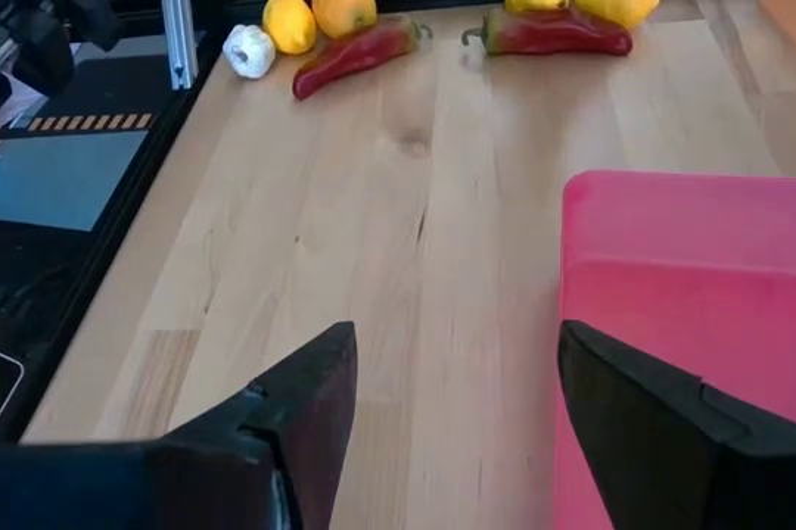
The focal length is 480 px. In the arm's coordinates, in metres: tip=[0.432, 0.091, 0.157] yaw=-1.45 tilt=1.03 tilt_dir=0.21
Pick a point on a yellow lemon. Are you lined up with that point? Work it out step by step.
Yellow lemon: pixel (298, 28)
Going straight down, the gripper lands at: (479, 499)
Offset right in the picture ~ -0.133 m
Offset up in the picture ~ 0.402 m
Picture right, in the arm's axes = (cos(yaw), sin(yaw)) = (cos(-1.45), sin(-1.45)) = (0.121, -0.993)
Picture up, in the arm's axes = (-sin(yaw), cos(yaw)) = (0.993, 0.121)
Move = offset right * picture right + offset up * picture up = -0.133 * (0.121, -0.993) + 0.402 * (0.993, 0.121) = (0.383, 0.181) m
Target = tip + move = (0.432, 0.091) + (0.383, 0.181) = (0.815, 0.272) m
Length of the move = sqrt(0.383**2 + 0.181**2) = 0.424 m
Lined up (within 0.02 m)? 0.424 >= 0.02, so no
